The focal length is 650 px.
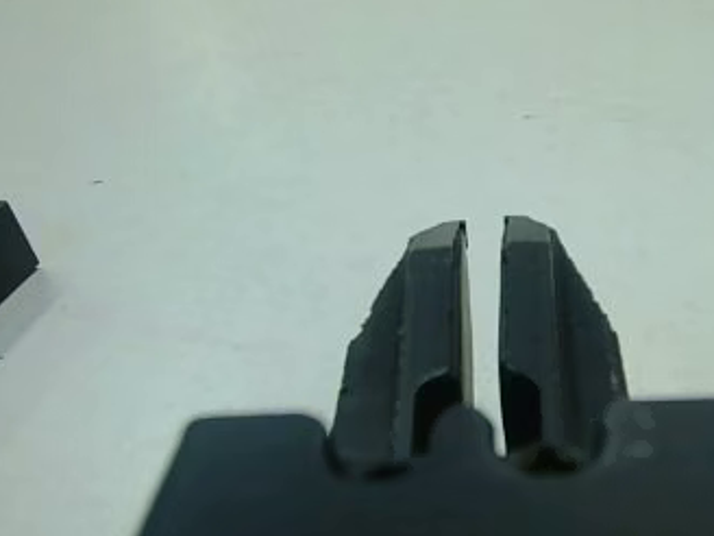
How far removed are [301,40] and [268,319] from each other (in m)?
0.20

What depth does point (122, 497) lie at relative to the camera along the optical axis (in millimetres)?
134

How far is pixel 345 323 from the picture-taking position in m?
0.16

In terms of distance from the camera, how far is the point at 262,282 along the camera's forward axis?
7.12 inches

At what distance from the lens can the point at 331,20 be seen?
1.143ft

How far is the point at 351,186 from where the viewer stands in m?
0.21

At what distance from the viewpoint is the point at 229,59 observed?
31.2 centimetres

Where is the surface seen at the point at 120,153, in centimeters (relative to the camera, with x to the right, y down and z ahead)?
(-8.1, -4.0, 24.7)

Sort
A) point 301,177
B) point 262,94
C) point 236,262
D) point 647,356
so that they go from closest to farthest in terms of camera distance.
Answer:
1. point 647,356
2. point 236,262
3. point 301,177
4. point 262,94

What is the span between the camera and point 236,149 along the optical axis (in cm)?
24.1

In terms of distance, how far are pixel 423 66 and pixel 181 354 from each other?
0.18 meters

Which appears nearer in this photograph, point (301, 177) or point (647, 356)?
point (647, 356)

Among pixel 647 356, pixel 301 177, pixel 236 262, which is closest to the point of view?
pixel 647 356

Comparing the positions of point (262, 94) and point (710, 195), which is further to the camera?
point (262, 94)

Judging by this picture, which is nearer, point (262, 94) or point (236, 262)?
point (236, 262)

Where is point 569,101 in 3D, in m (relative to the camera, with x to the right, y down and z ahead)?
(0.085, -0.068, 0.250)

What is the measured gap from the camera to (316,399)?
0.15 metres

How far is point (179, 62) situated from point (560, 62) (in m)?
0.17

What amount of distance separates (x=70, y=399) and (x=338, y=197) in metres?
0.09

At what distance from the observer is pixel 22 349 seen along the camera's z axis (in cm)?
17.0

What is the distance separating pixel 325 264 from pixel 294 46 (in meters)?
0.17

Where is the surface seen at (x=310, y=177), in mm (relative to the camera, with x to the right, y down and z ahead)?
(-15, -30, 222)
